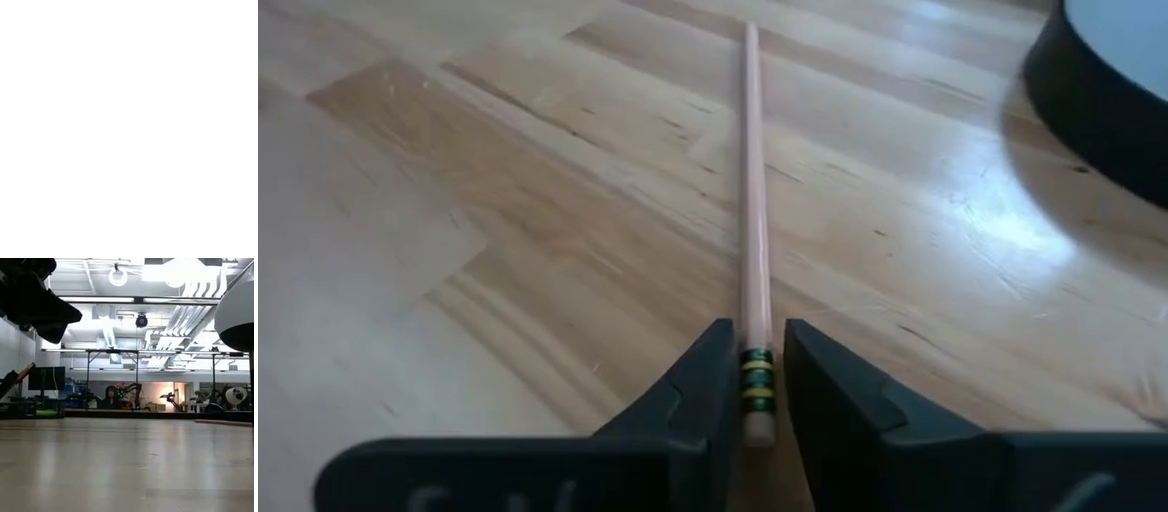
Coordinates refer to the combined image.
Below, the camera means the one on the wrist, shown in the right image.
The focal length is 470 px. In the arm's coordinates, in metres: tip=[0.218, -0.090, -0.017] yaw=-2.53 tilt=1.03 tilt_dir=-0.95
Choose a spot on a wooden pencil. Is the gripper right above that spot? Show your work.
Wooden pencil: at (752, 187)
Going straight down, the gripper lands at: (765, 335)
Offset right in the picture: about -0.001 m
Offset up in the picture: about 0.053 m
Picture right, in the arm's axes = (cos(yaw), sin(yaw)) = (cos(-2.53), sin(-2.53)) = (-0.819, -0.574)
Picture up, in the arm's axes = (-sin(yaw), cos(yaw)) = (0.574, -0.819)
Move = offset right * picture right + offset up * picture up = -0.001 * (-0.819, -0.574) + 0.053 * (0.574, -0.819) = (0.031, -0.043) m
Goal = tip + move = (0.218, -0.090) + (0.031, -0.043) = (0.249, -0.133) m
Length of the move = sqrt(0.031^2 + (-0.043)^2) = 0.053 m
Lined up (within 0.02 m)? 0.053 >= 0.02, so no
